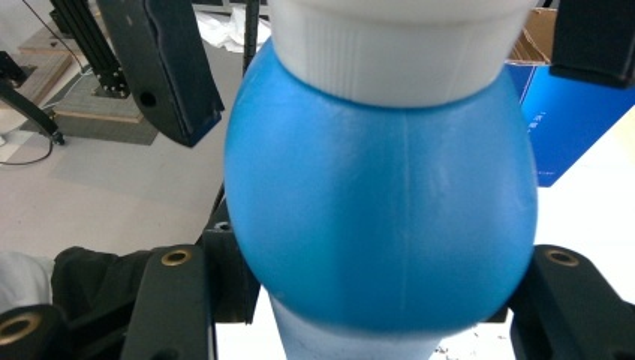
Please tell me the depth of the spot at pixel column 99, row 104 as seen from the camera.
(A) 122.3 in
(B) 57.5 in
B
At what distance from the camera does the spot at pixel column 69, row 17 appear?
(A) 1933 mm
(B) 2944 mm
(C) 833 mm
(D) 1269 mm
D
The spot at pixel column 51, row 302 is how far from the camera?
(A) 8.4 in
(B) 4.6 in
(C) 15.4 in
C
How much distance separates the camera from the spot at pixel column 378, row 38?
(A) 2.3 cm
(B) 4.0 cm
B
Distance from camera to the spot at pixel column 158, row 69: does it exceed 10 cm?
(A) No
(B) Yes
A
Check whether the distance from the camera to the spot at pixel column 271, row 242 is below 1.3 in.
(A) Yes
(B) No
B
